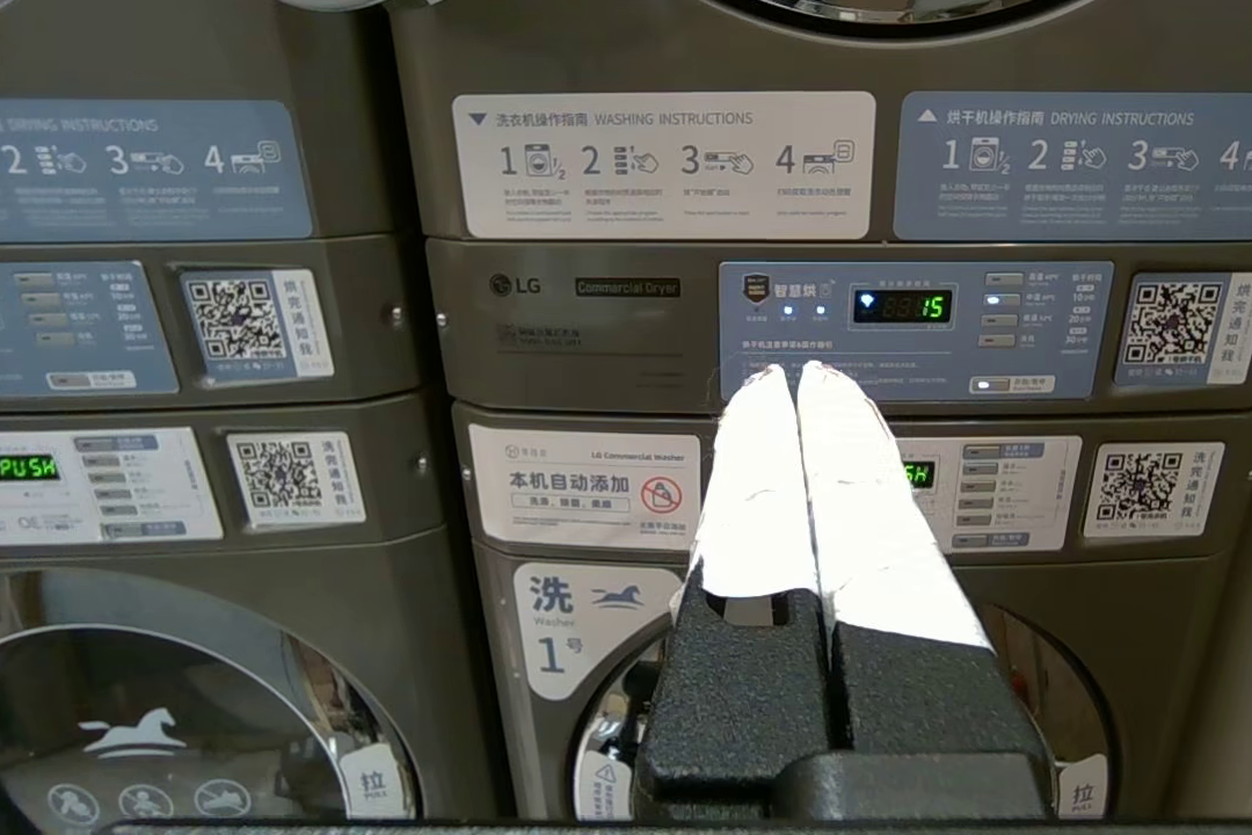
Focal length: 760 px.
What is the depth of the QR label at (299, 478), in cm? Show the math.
Physical size ≈ 9.6 cm
Edge pixels: (239, 481), (356, 476)
Apparent size = sqrt((356 - 239)^2 + (481 - 476)^2) = 117 px
Distance from the camera = focal length * physical size / apparent size = 760 * 9.6 / 117 = 62.4 cm
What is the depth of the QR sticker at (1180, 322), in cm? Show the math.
Physical size ≈ 6.6 cm
Edge pixels: (1129, 321), (1215, 324)
Apparent size = sqrt((1215 - 1129)^2 + (324 - 321)^2) = 86 px
Distance from the camera = focal length * physical size / apparent size = 760 * 6.6 / 86 = 58.3 cm
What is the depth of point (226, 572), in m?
0.661
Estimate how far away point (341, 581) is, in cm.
67.4
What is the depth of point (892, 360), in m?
0.557
